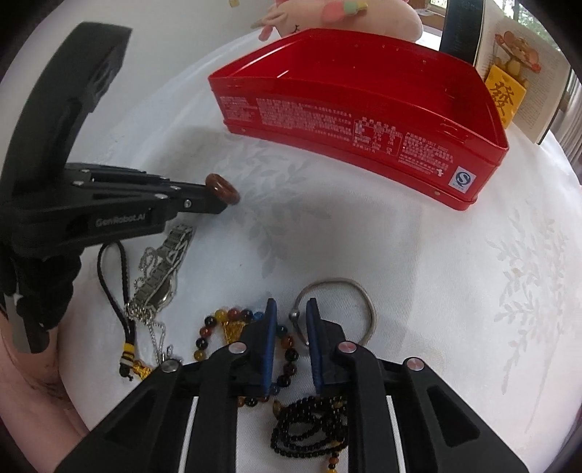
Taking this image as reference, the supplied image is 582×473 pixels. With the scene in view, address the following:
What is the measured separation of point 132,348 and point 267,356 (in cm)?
12.5

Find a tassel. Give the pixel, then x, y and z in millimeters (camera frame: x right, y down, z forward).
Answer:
(130,333), at (-124, 66, 131)

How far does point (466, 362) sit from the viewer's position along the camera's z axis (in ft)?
0.306

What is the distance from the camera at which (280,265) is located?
0.140 meters

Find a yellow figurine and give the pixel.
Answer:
(505, 87)

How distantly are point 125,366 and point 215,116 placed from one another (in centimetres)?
27.6

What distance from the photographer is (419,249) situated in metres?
0.130

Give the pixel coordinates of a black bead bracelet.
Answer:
(309, 426)

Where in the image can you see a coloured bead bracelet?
(211, 327)

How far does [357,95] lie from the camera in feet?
0.362

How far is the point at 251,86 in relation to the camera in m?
0.141

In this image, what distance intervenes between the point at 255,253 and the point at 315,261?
0.129 ft

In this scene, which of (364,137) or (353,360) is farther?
(364,137)

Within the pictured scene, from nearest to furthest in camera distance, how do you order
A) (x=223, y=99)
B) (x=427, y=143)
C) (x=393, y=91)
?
(x=427, y=143)
(x=223, y=99)
(x=393, y=91)

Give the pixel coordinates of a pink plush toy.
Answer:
[338,14]

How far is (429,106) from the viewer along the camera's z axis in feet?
0.642

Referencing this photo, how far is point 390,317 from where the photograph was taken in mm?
116

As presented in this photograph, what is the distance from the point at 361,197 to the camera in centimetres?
15.2

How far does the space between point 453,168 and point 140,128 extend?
0.422 m

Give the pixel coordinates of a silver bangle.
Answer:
[363, 291]

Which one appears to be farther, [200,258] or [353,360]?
[200,258]

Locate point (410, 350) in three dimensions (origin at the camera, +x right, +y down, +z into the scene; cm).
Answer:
(6.9, 5.9, 10.6)

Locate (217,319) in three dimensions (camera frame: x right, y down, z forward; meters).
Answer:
(-0.045, 0.044, 0.128)
